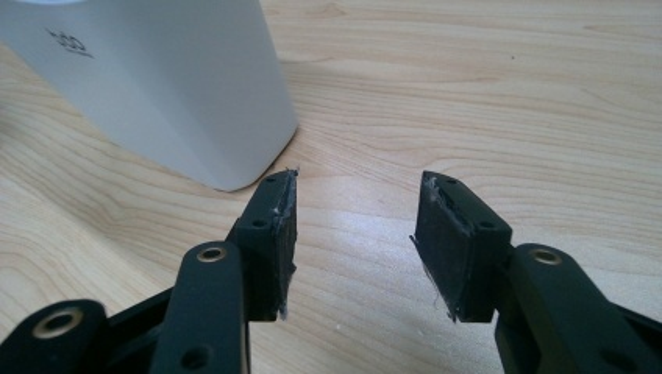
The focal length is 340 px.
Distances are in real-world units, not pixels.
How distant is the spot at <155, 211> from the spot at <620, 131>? About 25.0 centimetres.
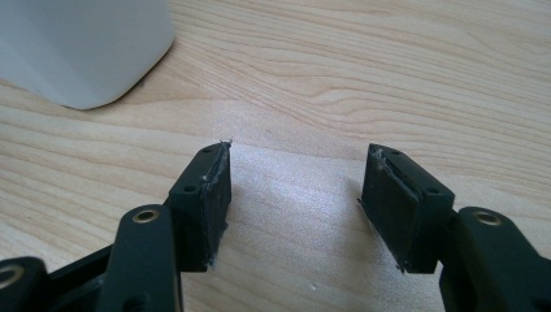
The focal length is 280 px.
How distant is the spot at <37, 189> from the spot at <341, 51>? About 15.2 centimetres.
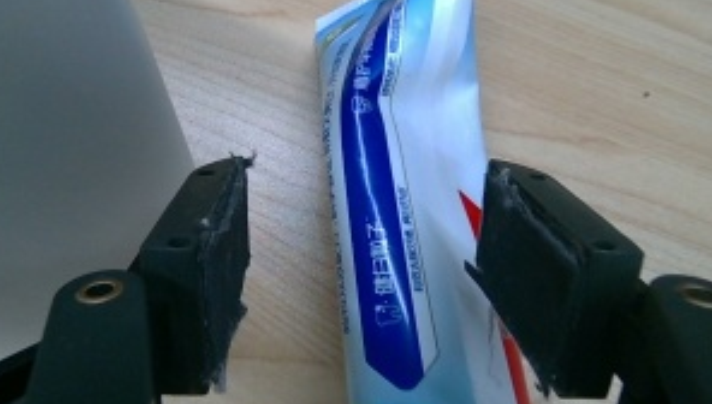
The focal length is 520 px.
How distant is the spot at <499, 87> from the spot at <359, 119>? About 6.6 centimetres.
